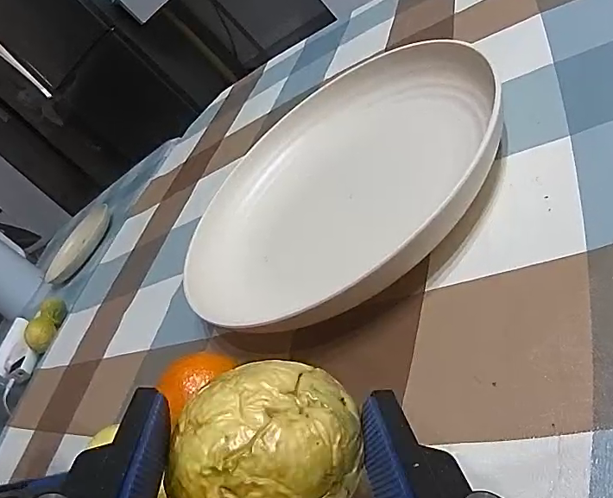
Check the photo: how much farther is the spot at (161, 88) than the wrinkled yellow-green fruit @ (267, 456)? Round it. Say it as you would aloud.
two hundred one centimetres
Please determine how far apart the wrinkled yellow-green fruit @ (267, 456) and the spot at (579, 211) are. Round it. Say it as you would aloud.
fourteen centimetres
Could you check if the spot at (257, 478) is closer to the camera than 7 centimetres?
nope
Pick the farther one: the spot at (276, 481) or the spot at (19, 327).
the spot at (19, 327)
Where along the depth axis is the spot at (81, 431), counting from the camera? Round it. Say it as you would aloud.
thirty-one centimetres
